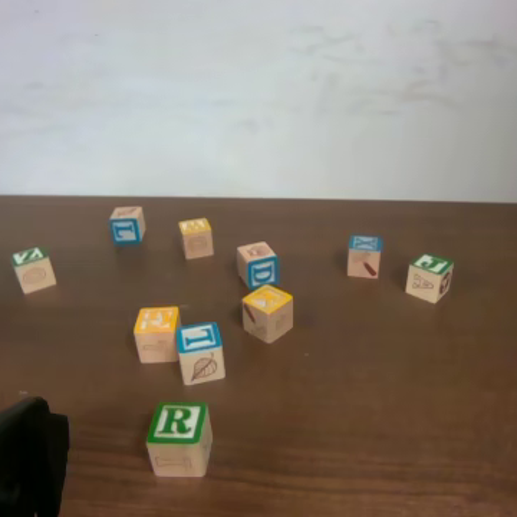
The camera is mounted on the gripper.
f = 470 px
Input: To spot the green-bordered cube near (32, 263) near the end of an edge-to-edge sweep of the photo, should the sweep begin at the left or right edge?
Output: Right
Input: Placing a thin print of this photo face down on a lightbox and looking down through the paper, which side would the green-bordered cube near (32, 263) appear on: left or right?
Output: Right
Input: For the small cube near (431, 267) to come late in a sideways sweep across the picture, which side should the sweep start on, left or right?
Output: Left
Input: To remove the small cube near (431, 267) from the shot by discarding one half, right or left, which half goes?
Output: Right
